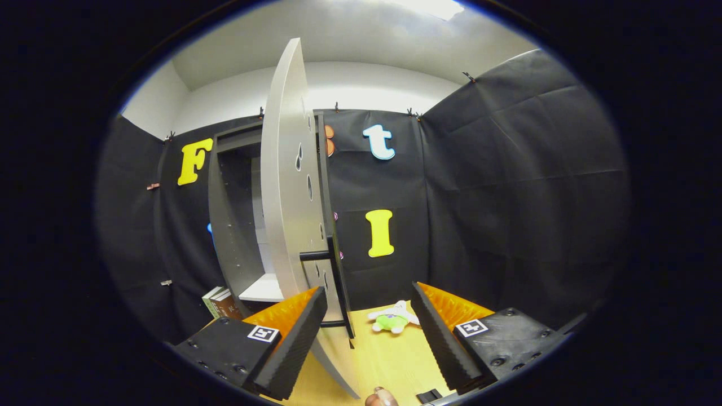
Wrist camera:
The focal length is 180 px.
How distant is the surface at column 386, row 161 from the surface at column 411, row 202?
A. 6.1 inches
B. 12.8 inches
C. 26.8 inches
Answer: B
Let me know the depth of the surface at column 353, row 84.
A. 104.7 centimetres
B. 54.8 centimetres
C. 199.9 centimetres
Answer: A
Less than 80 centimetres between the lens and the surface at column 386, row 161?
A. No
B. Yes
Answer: A
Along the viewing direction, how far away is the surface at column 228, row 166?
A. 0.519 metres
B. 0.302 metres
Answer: A
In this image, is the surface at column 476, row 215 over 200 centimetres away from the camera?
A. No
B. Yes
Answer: A
